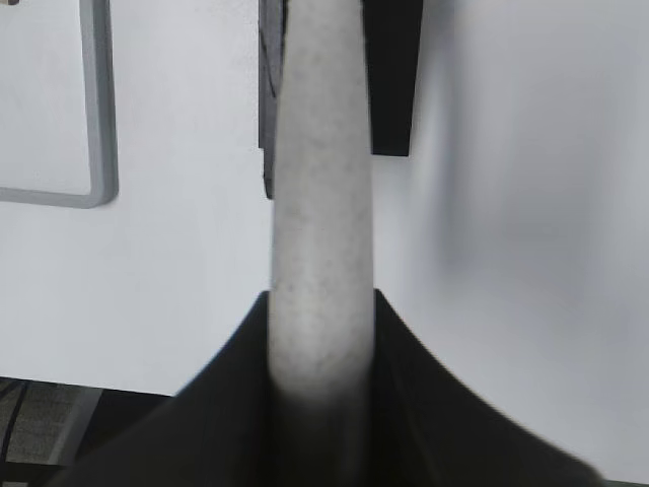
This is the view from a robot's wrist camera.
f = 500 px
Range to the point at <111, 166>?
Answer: 0.272m
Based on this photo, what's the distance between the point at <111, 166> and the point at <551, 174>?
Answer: 0.231m
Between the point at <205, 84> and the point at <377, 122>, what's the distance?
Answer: 0.090m
